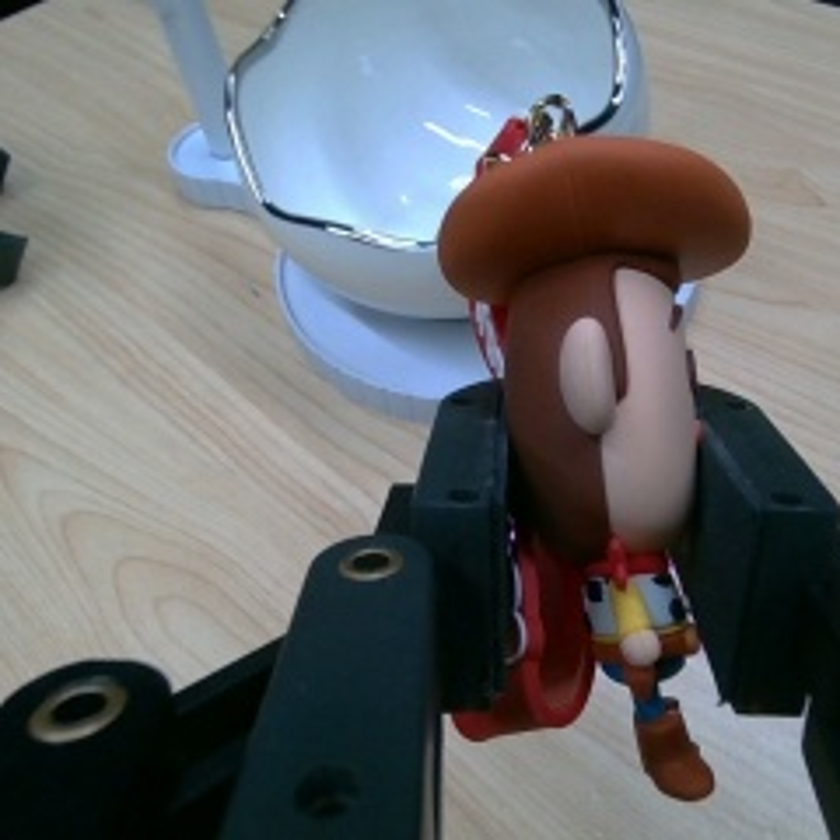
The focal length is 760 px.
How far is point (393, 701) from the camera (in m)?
0.055
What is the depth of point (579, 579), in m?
0.090
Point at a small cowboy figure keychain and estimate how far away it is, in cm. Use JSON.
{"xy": [589, 218], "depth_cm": 8.8}
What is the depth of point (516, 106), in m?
0.305
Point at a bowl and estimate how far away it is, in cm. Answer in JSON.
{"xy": [379, 85], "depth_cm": 29.6}
